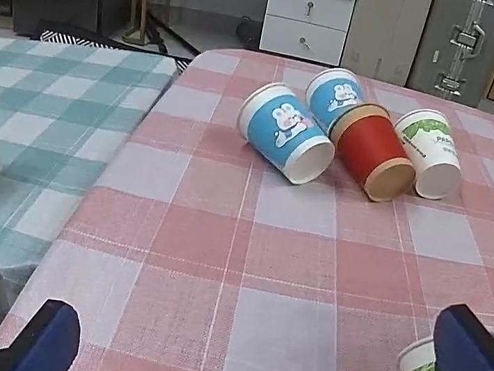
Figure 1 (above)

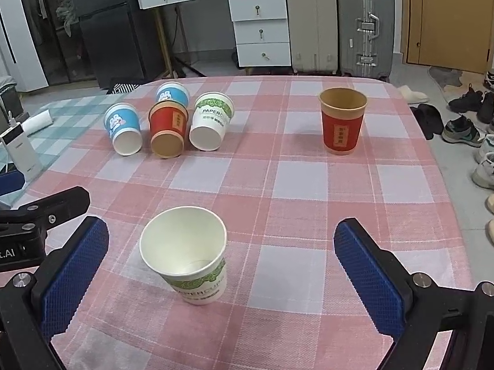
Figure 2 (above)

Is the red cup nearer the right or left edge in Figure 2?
left
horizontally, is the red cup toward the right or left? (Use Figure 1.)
right
